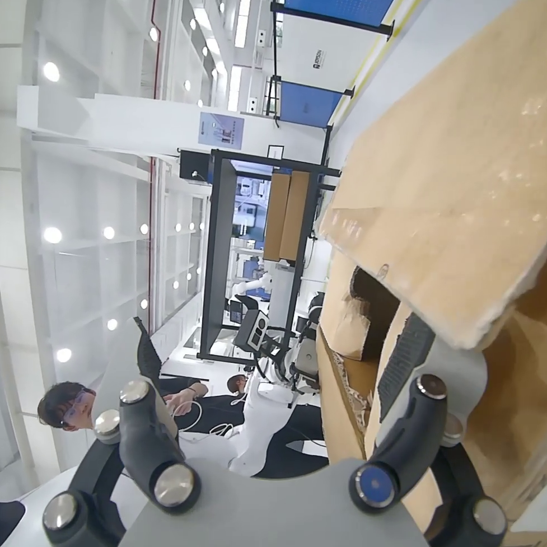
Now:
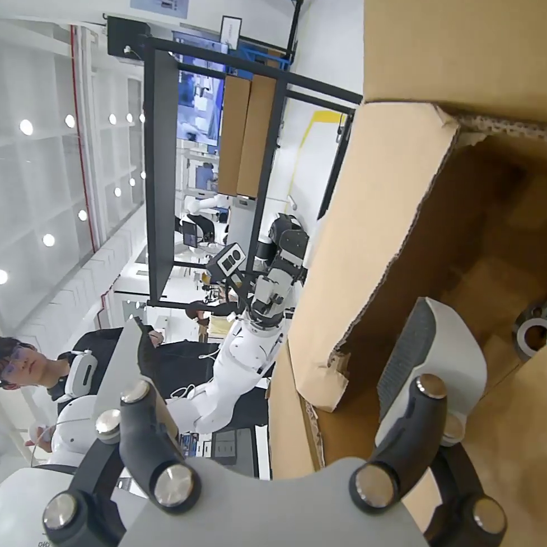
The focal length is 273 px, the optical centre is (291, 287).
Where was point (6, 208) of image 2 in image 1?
[82, 297]
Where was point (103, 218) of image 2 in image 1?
[161, 307]
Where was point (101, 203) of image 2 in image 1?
[161, 294]
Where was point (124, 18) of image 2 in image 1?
[193, 151]
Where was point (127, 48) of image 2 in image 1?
[194, 173]
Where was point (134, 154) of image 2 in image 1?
[192, 255]
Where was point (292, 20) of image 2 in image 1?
[324, 143]
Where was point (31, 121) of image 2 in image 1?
[113, 228]
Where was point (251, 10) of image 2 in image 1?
[291, 139]
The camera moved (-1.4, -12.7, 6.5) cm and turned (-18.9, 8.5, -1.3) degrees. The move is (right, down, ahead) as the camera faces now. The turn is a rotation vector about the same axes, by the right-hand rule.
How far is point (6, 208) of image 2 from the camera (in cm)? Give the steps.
Match in image 1: (82, 297)
Lens distortion: too large to triangulate
Depth ≈ 330.7 cm
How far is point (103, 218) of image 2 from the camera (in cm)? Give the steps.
Match in image 1: (161, 307)
Lens distortion: too large to triangulate
Depth ≈ 499.2 cm
